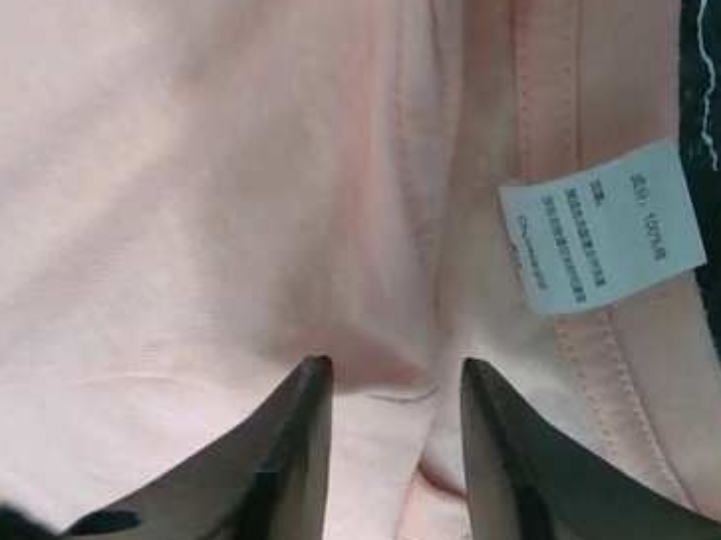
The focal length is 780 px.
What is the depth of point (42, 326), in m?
0.164
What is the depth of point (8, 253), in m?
0.156
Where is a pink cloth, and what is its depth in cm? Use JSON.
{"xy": [149, 108], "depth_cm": 14.1}
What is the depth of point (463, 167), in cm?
13.9
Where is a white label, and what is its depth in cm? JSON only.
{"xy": [600, 235], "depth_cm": 13.8}
